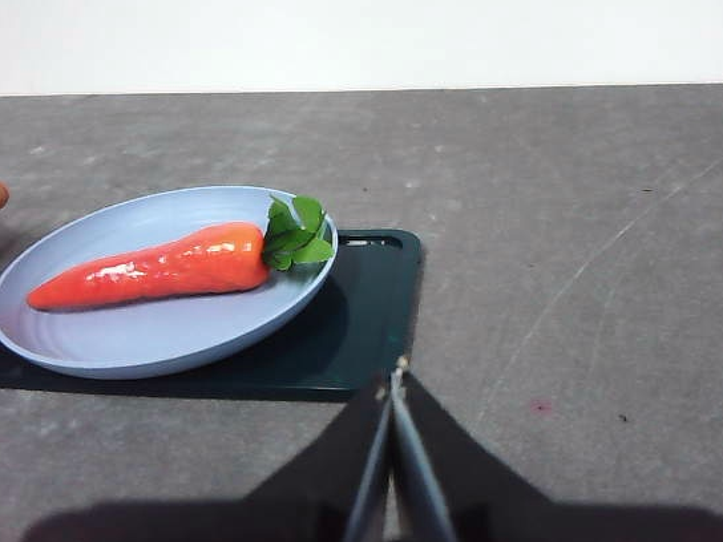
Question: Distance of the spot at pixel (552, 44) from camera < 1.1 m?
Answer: yep

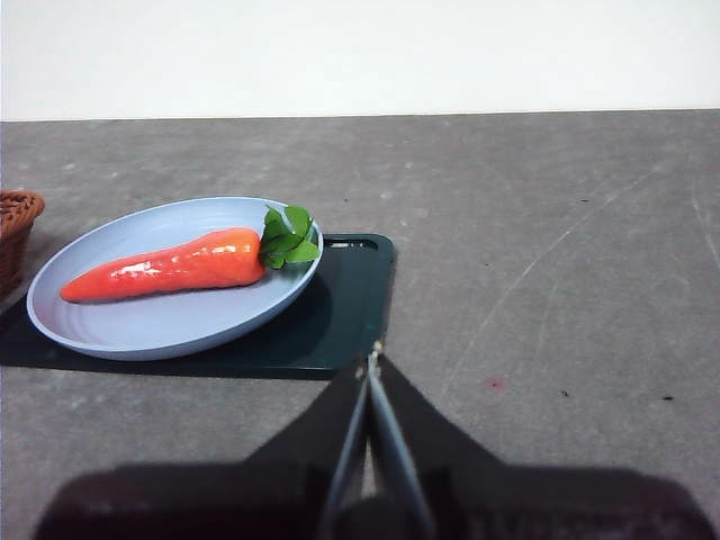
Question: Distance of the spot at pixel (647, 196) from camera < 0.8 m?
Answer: yep

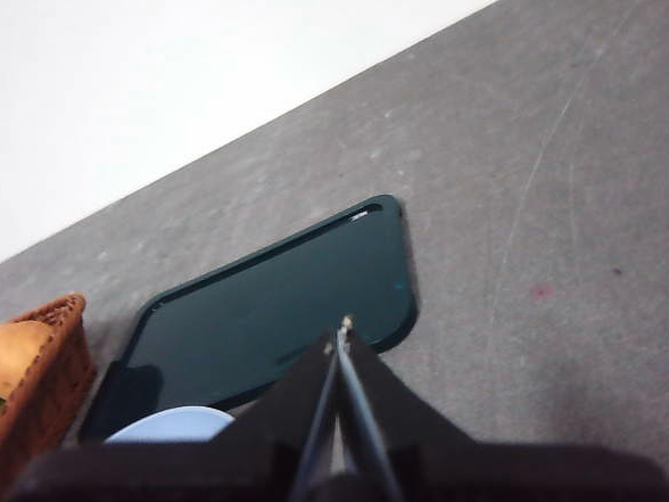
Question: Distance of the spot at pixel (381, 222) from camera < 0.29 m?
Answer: nope

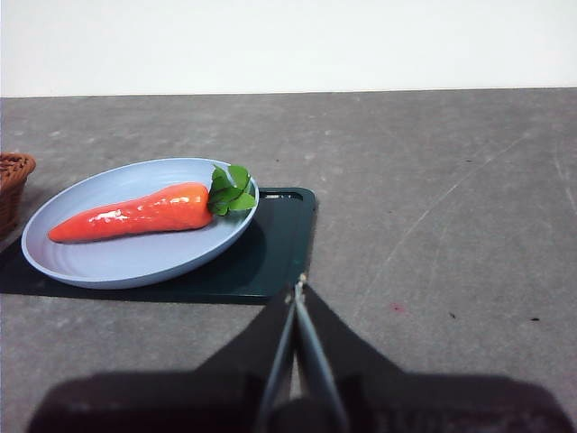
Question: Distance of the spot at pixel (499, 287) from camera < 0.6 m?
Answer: yep

